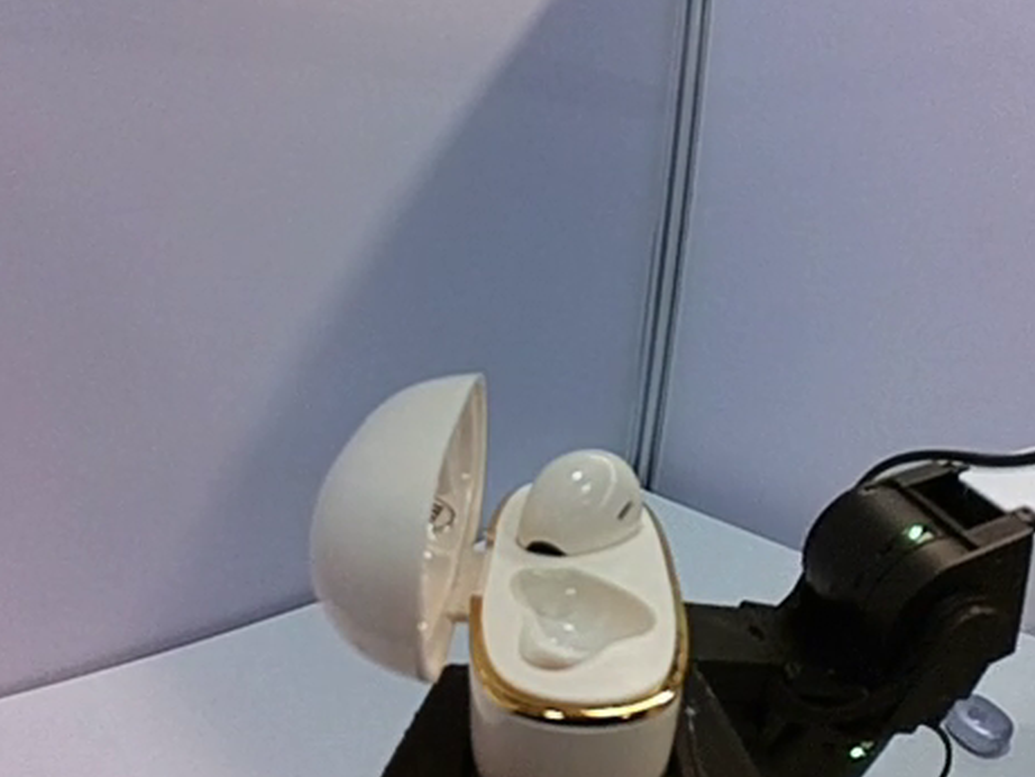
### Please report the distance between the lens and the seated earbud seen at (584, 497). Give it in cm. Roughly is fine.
About 8 cm

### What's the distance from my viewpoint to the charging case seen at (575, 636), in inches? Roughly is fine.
About 3 in

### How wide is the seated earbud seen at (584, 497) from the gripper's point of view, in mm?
About 13 mm

